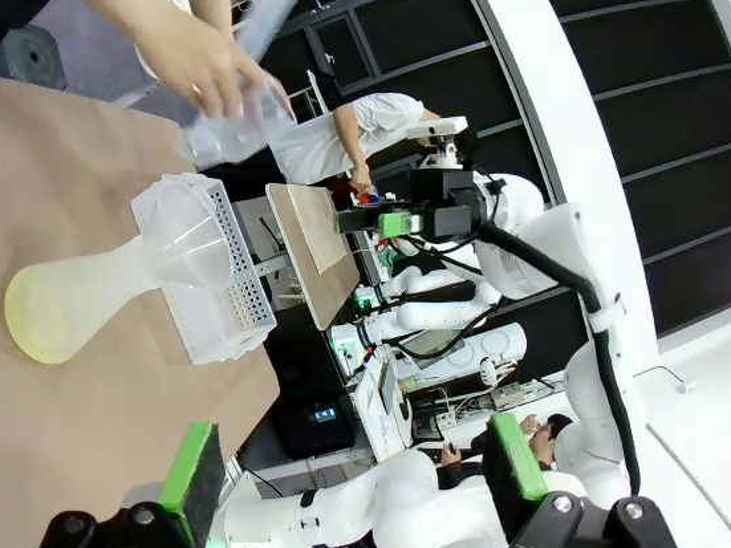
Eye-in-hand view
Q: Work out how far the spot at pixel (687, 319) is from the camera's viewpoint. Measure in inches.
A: about 162.5 inches
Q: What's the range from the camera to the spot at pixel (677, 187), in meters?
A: about 3.941 meters
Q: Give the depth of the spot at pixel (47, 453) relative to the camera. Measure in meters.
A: about 0.358 meters
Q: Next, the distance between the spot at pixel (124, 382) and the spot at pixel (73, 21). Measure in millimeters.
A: about 2512 millimeters
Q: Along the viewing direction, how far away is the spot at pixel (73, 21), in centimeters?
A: about 202.3 centimeters
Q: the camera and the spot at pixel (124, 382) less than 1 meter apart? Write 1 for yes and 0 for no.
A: 1
